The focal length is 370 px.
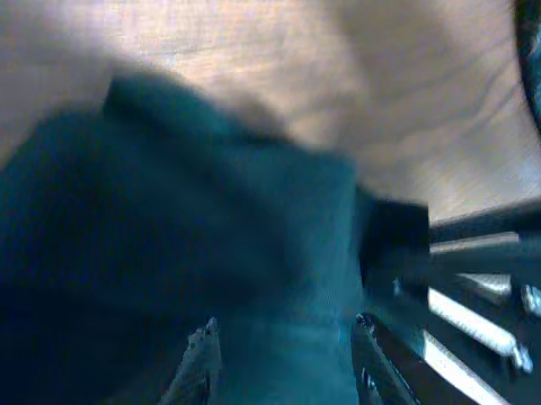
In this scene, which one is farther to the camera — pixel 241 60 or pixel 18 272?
pixel 241 60

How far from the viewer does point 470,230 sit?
15.5cm

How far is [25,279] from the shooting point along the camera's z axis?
0.121m

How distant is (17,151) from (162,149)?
4.7cm

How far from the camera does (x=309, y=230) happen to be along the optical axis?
16.7 centimetres

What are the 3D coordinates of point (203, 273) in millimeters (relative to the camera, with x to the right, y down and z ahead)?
(-27, 29, 152)

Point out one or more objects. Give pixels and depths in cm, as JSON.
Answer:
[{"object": "garment", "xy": [173, 248], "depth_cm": 14.7}]

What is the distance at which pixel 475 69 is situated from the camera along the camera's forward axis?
0.296 metres

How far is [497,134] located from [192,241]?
0.955ft

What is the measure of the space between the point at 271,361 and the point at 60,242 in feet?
0.325

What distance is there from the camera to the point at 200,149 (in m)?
0.153

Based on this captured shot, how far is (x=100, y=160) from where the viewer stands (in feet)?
0.444

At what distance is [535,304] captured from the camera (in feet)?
0.355

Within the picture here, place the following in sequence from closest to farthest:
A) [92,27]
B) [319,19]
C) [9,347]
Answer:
[9,347] < [92,27] < [319,19]

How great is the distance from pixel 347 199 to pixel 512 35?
30.0 cm

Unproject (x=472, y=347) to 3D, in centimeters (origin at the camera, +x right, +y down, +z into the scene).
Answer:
(7.4, 5.3, 12.9)

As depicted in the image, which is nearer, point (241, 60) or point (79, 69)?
point (79, 69)

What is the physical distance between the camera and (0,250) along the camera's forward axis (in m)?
0.119
